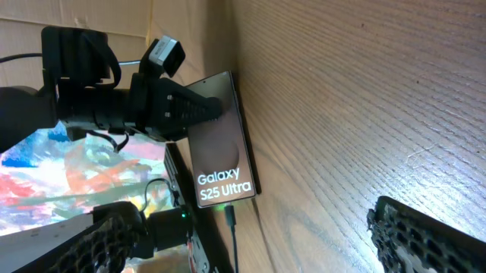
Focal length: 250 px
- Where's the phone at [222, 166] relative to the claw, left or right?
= left
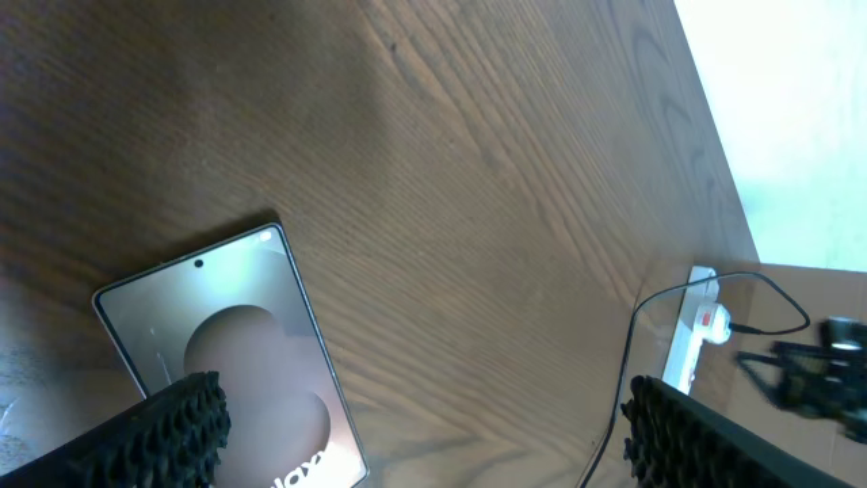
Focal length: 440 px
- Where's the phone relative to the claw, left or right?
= left
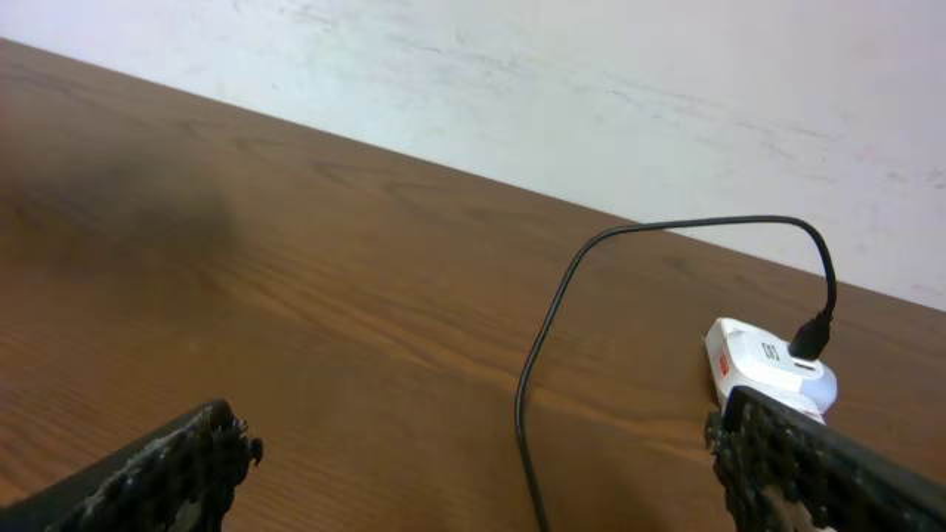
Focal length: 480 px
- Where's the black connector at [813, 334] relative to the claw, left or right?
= right
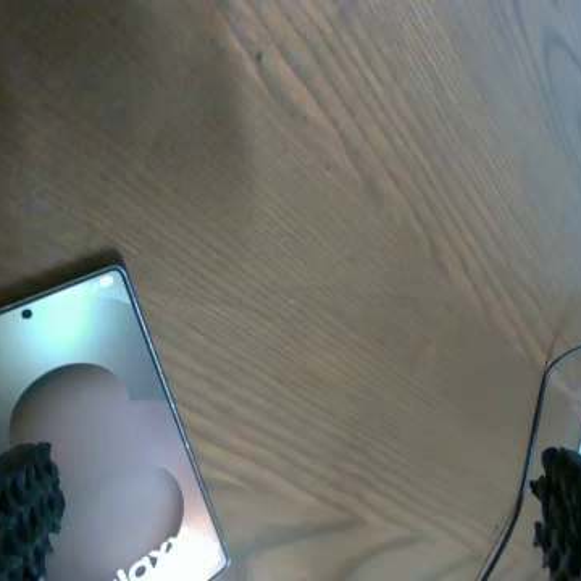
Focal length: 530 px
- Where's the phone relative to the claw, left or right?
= left
